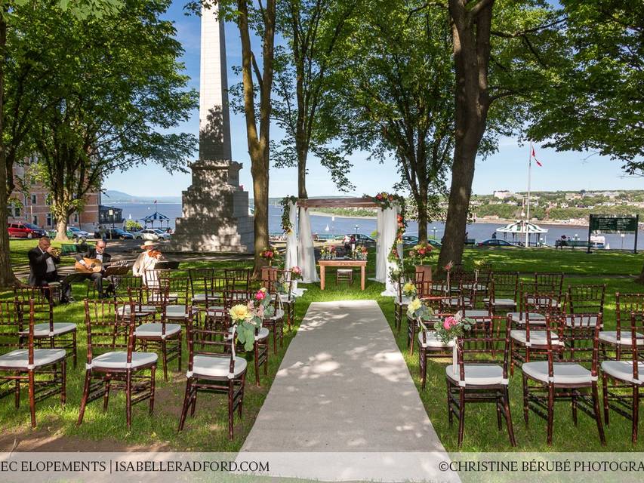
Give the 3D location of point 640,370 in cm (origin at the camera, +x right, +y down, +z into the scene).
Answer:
(350, 141, 479)

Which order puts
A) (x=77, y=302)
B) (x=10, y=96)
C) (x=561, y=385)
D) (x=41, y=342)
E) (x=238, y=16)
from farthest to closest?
(x=10, y=96) → (x=238, y=16) → (x=77, y=302) → (x=41, y=342) → (x=561, y=385)

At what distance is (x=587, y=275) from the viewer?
17.2m

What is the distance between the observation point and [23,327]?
21.7ft

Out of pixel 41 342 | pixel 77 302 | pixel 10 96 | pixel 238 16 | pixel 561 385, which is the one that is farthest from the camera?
pixel 10 96

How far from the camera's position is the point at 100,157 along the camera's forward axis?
100 feet

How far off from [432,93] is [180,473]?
824 inches

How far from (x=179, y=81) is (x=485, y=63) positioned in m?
24.0

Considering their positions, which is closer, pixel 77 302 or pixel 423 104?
pixel 77 302

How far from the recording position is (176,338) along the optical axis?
710cm

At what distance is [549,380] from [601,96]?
13.4 m

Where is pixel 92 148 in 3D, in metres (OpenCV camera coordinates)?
(-15.54, -6.31, 29.37)

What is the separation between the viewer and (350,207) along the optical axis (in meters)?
14.0

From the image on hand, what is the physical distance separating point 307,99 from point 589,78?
1210 cm

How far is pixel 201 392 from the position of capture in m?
5.88

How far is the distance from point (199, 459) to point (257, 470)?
0.63 m

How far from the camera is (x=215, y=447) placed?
14.4ft

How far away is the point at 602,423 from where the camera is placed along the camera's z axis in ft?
16.1

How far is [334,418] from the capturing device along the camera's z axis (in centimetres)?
489

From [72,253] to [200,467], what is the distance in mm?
21199

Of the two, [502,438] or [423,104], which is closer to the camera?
[502,438]

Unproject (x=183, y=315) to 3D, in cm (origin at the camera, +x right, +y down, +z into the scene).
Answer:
(-244, 129, 761)

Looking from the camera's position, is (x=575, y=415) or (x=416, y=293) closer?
(x=575, y=415)
